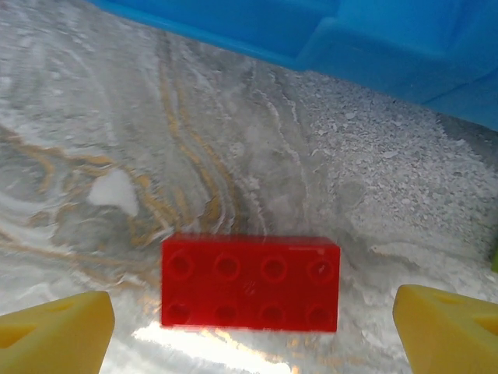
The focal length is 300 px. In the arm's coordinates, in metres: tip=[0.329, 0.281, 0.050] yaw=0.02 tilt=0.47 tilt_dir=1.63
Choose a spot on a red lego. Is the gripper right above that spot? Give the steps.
Red lego: pixel (250, 283)
Where the gripper would land: (254, 289)
Error right in the image ≈ -0.001 m
Error up in the image ≈ 0.003 m
Image right, in the arm's axes = (cos(yaw), sin(yaw)) = (cos(0.02), sin(0.02)) = (1.000, 0.020)
Image up, in the arm's axes = (-sin(yaw), cos(yaw)) = (-0.020, 1.000)
Move = error right · image right + error up · image up = -0.001 · (1.000, 0.020) + 0.003 · (-0.020, 1.000) = (-0.001, 0.003) m
New position = tip + move = (0.329, 0.281) + (-0.001, 0.003) = (0.328, 0.284) m
Length of the move = √((-0.001)² + 0.003²) = 0.003 m
Lined up (within 0.02 m)? 0.003 < 0.02, so yes
